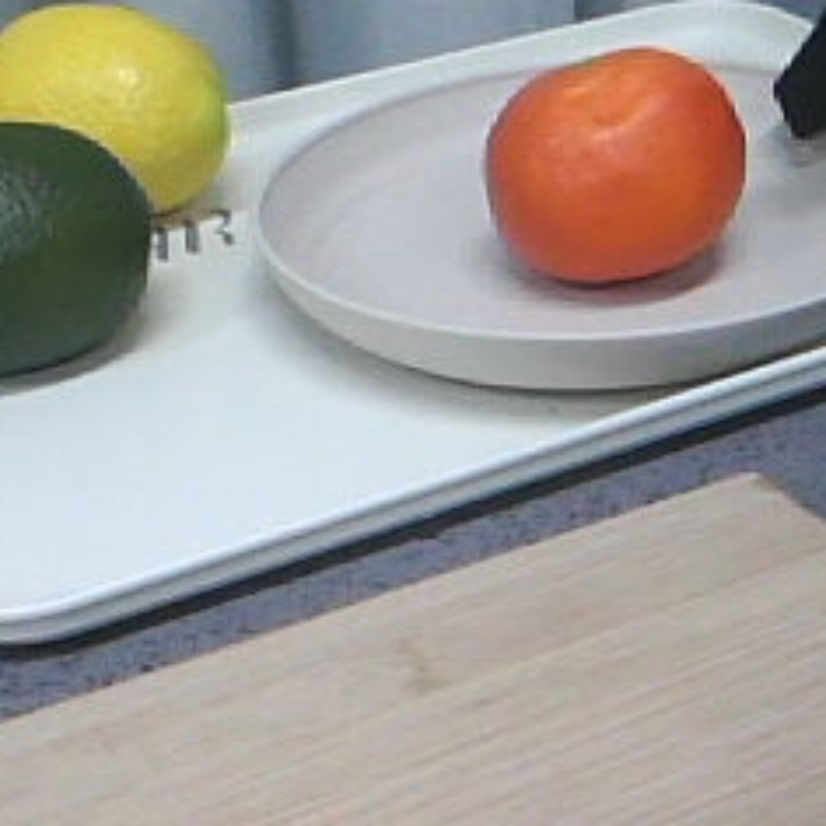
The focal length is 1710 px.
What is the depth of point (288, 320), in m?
0.490
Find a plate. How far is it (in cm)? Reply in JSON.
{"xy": [379, 246], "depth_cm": 52.9}
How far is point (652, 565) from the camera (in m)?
0.359
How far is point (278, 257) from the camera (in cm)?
46.3
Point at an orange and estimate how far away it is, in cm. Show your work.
Pixel: (614, 152)
Endpoints: (490, 204), (739, 133)
Size in pixels = √((739 - 490)² + (204 - 133)²) = 259 px
True size ≈ 6.8 cm
Distance = focal length × true size / size in pixels = 1710 × 6.8 / 259 = 44.9 cm
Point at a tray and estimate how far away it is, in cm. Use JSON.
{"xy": [232, 442], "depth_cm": 43.6}
